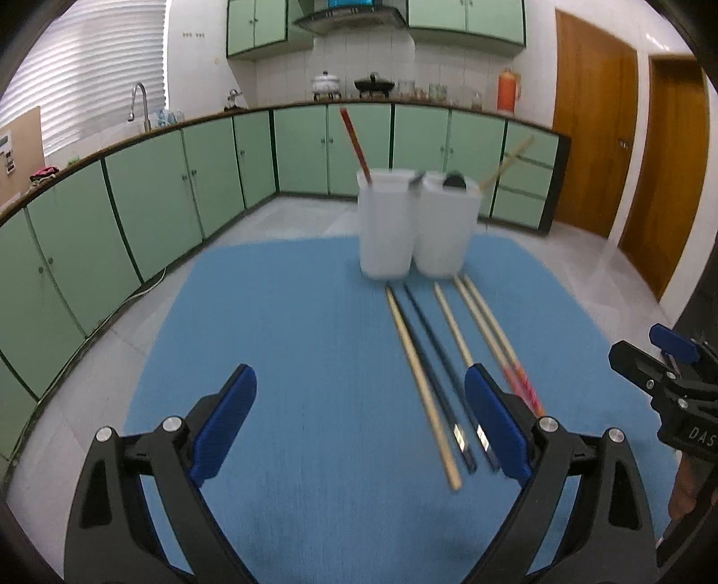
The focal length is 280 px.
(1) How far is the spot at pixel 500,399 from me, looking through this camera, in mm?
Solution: 82 mm, roughly.
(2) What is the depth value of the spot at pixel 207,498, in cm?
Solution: The spot at pixel 207,498 sits about 13.9 cm away.
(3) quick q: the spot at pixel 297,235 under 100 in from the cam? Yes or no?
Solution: yes
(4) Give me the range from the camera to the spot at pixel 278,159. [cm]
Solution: Its depth is about 192.7 cm.
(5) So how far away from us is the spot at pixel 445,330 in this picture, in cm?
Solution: The spot at pixel 445,330 sits about 28.3 cm away.
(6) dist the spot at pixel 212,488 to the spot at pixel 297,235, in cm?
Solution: That's roughly 152.7 cm.
